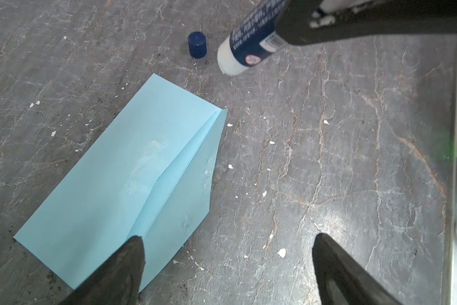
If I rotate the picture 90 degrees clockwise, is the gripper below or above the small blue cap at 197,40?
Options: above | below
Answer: below
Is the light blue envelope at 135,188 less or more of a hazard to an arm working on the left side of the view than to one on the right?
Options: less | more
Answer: more
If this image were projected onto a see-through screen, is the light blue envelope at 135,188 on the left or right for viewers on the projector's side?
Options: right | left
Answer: left
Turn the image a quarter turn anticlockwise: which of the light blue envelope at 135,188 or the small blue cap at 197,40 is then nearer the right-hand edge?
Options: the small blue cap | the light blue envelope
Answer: the light blue envelope
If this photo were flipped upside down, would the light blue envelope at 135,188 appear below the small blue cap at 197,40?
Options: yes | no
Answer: no
